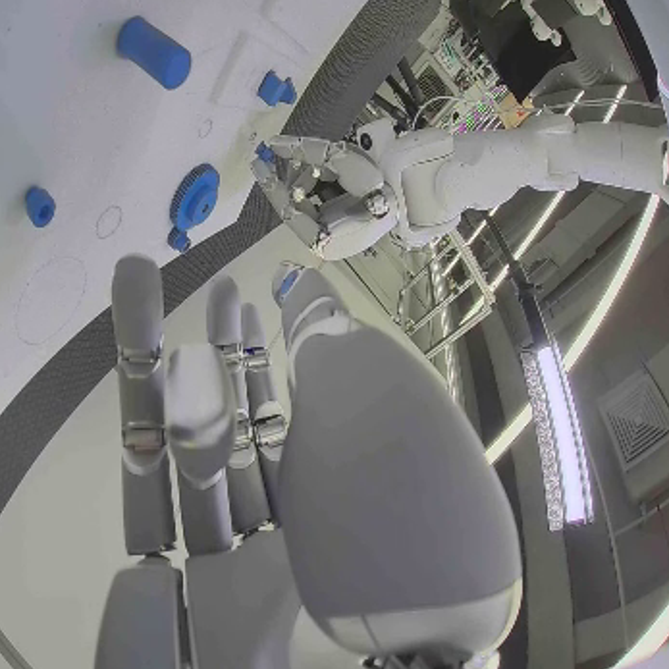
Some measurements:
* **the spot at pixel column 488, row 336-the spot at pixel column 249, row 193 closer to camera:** The spot at pixel column 249, row 193.
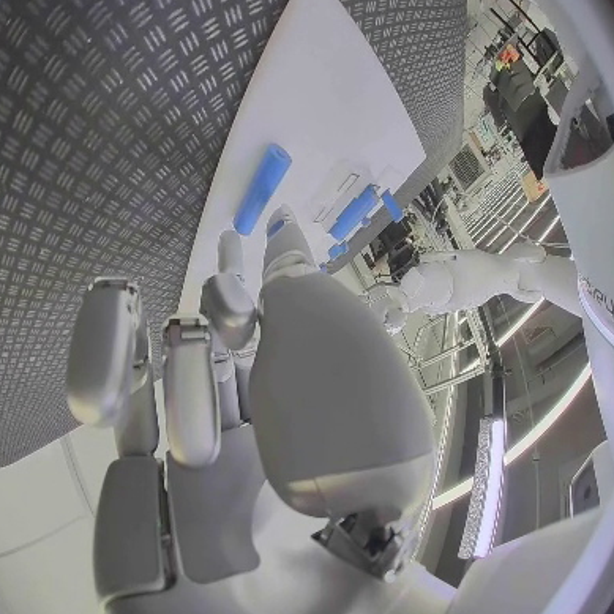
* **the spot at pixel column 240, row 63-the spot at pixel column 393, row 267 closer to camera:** The spot at pixel column 240, row 63.
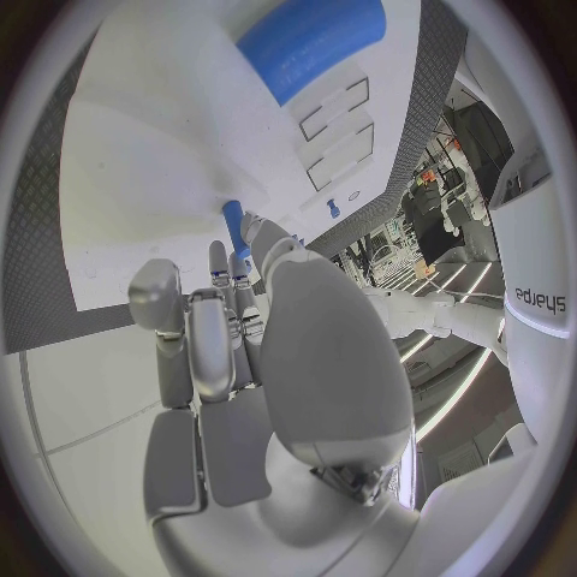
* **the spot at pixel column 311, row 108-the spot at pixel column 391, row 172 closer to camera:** The spot at pixel column 311, row 108.
